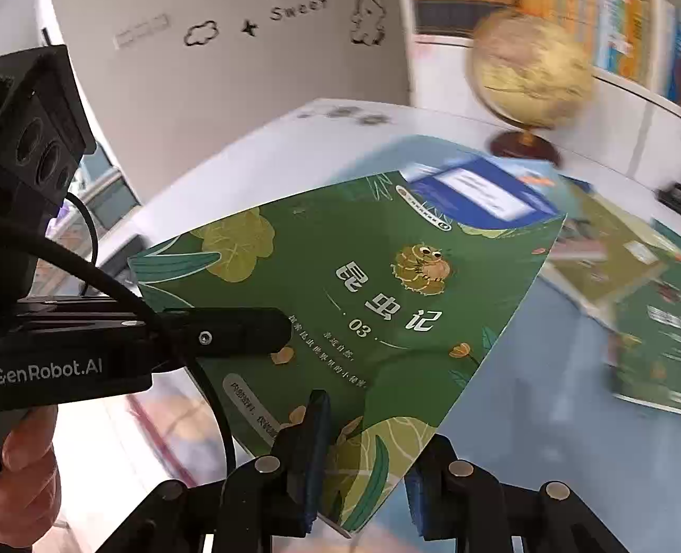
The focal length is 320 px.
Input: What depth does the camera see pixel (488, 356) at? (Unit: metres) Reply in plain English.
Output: The distance between the lens and pixel (488, 356) is 0.237 m.
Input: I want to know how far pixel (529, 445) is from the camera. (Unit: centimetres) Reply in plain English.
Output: Pixel (529, 445) lies at roughly 18.2 cm from the camera.
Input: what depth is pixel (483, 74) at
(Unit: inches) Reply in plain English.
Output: The depth of pixel (483, 74) is 14.8 in.
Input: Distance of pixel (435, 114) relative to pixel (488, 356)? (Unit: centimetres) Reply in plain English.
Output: Measured point to point, pixel (488, 356) and pixel (435, 114) are 60.0 cm apart.
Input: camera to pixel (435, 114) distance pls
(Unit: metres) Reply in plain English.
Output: Relative to the camera, pixel (435, 114) sits at a depth of 0.643 m.
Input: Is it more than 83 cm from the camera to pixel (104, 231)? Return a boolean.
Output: True
